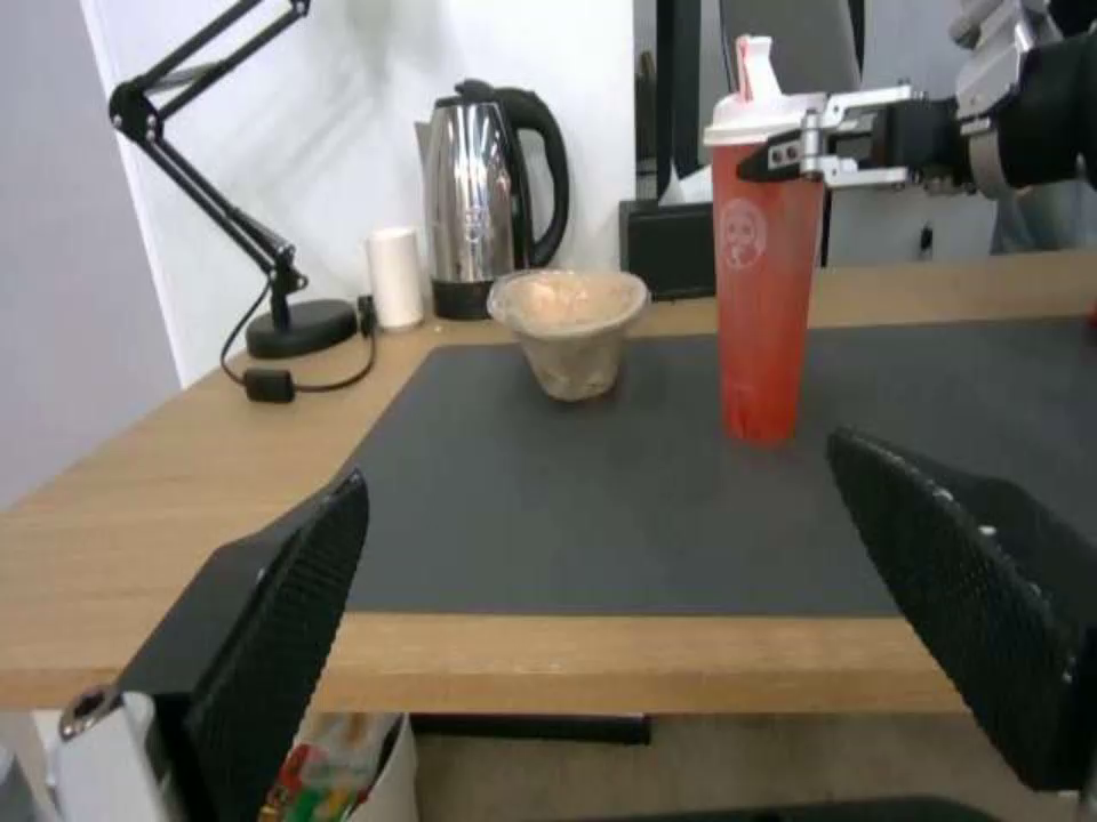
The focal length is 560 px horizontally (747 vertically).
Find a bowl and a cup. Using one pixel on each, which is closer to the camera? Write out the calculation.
Bowl: at (561, 349), depth: about 45.2 cm
Cup: at (390, 247), depth: about 71.1 cm
Depths: 45.2 < 71.1
Closer: bowl
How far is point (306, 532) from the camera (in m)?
0.09
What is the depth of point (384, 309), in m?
0.73
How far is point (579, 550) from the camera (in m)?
0.32
